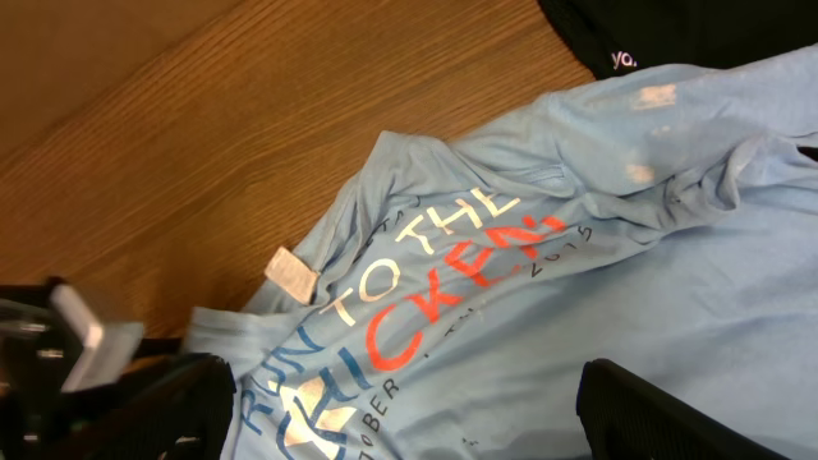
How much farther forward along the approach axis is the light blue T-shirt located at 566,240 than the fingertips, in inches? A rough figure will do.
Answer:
7 inches more.
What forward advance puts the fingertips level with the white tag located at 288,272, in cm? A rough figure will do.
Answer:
The white tag located at 288,272: 22 centimetres.
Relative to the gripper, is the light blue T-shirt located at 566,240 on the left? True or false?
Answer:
false
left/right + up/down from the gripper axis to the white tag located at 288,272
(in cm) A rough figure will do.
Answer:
To center the white tag located at 288,272 on the tool axis, the gripper moves 10 centimetres to the left and 10 centimetres down.
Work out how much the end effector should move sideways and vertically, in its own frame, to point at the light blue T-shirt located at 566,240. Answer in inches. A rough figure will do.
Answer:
The gripper should go 4 inches to the right and 2 inches down.
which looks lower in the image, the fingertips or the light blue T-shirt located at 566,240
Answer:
In the image, the fingertips appear lower than the light blue T-shirt located at 566,240.
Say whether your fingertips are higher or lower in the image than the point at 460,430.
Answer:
In the image, the fingertips appear higher than the point at 460,430.
